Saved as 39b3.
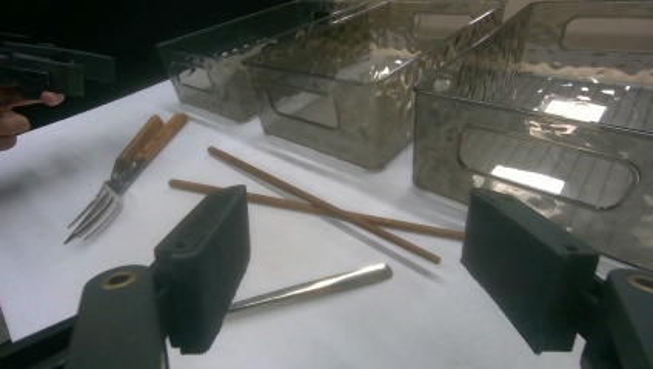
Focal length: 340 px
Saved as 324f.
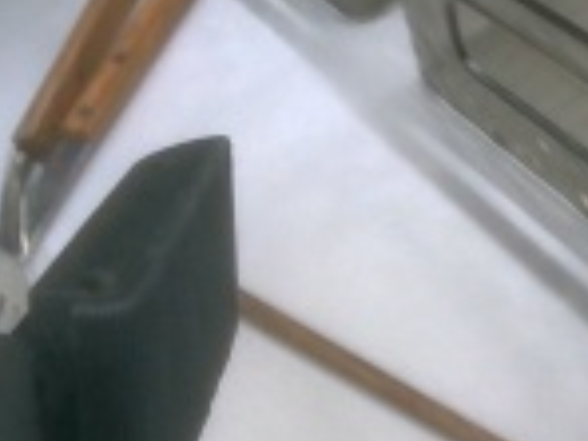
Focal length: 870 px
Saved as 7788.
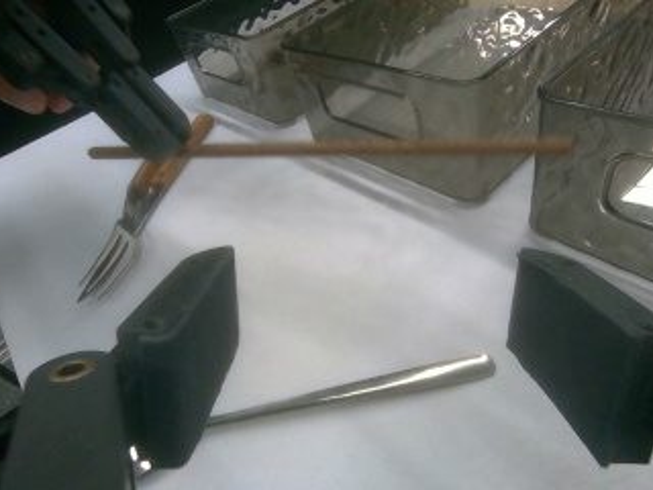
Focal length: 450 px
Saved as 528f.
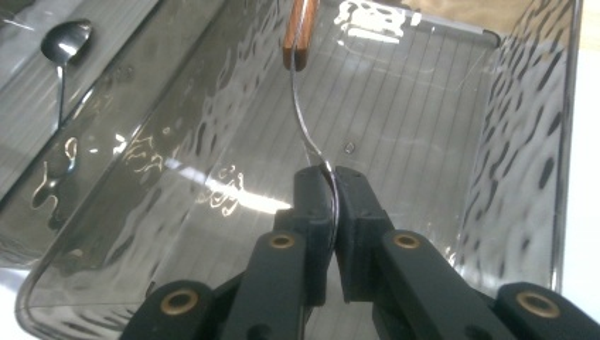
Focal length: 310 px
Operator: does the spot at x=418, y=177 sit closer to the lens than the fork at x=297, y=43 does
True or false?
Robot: false
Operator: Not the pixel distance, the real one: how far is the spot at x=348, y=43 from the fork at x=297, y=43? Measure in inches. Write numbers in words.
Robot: five inches
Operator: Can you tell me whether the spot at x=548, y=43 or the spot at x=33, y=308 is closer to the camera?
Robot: the spot at x=33, y=308
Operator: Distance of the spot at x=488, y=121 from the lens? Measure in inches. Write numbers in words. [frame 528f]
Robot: eight inches
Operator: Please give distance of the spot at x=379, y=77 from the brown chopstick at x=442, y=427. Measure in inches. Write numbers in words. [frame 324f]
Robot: five inches
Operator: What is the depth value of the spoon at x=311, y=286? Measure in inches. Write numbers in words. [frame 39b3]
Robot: seven inches
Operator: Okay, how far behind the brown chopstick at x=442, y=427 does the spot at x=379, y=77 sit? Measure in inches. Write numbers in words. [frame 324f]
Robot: three inches
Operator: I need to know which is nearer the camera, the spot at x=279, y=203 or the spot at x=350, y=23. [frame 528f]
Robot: the spot at x=279, y=203
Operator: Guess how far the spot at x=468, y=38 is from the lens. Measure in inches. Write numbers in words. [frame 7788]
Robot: sixteen inches
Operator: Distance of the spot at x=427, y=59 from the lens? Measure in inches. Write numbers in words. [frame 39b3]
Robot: eleven inches
